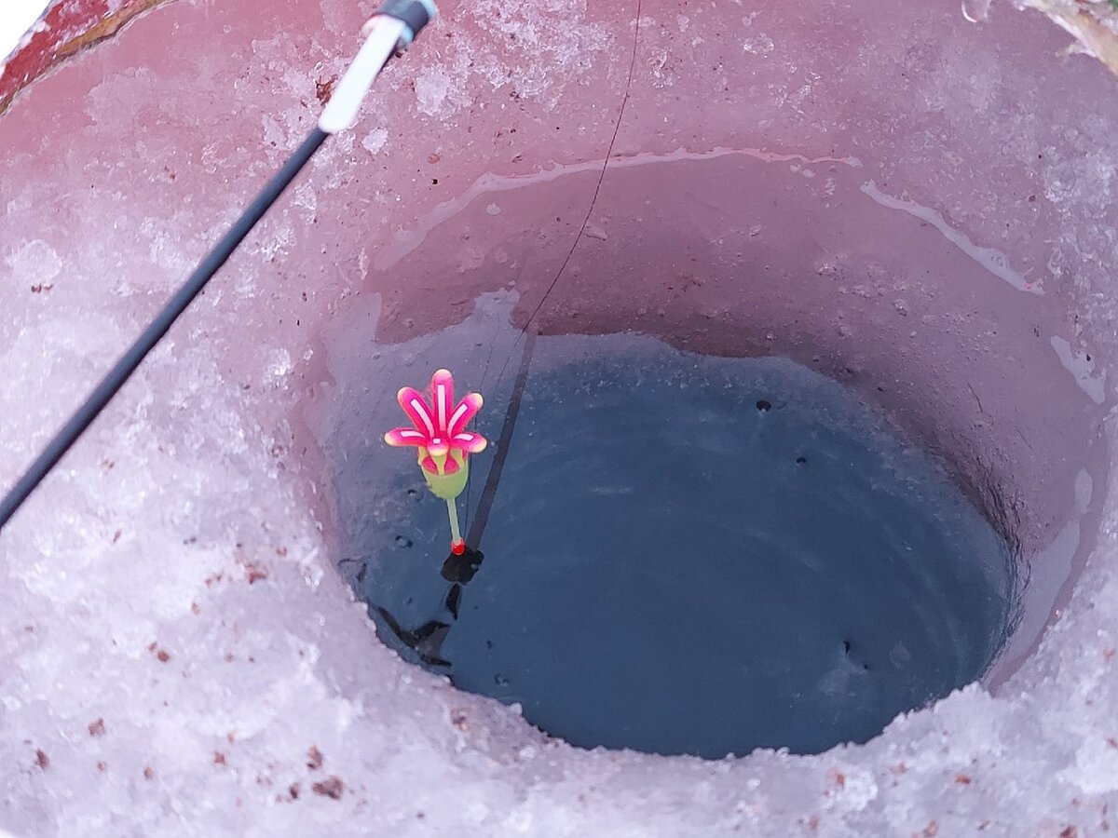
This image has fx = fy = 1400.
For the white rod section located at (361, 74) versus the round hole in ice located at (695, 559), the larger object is the round hole in ice.
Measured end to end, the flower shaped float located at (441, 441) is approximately 3.7 centimetres.
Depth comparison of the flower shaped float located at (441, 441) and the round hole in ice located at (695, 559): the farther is the round hole in ice.
